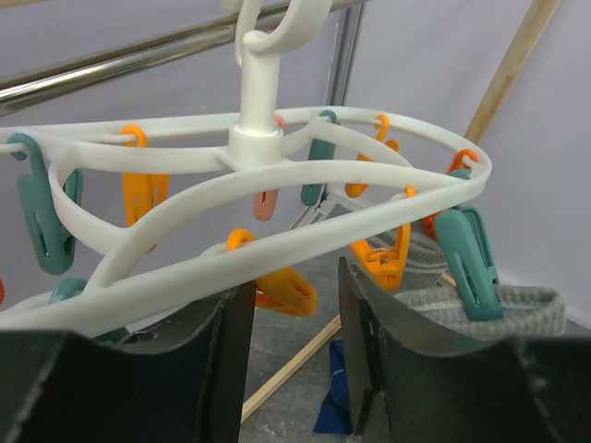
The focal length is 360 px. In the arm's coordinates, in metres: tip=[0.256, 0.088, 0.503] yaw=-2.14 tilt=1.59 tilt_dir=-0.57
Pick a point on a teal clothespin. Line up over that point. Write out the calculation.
Teal clothespin: at (54, 244)
Going straight down, the gripper lands at: (296, 268)
Error right in the picture ≈ -0.115 m
Error up in the picture ≈ 0.022 m
Picture right, in the arm's axes = (cos(yaw), sin(yaw)) = (cos(-2.14), sin(-2.14)) = (-0.539, -0.842)
Picture up, in the arm's axes = (-sin(yaw), cos(yaw)) = (0.842, -0.539)
Move = error right × picture right + error up × picture up = -0.115 × (-0.539, -0.842) + 0.022 × (0.842, -0.539) = (0.081, 0.085) m
New position = tip + move = (0.256, 0.088) + (0.081, 0.085) = (0.337, 0.173) m
Distance to move = √(0.081² + 0.085²) = 0.117 m
Lined up before the move (within 0.02 m)? 0.117 ≥ 0.02, so no
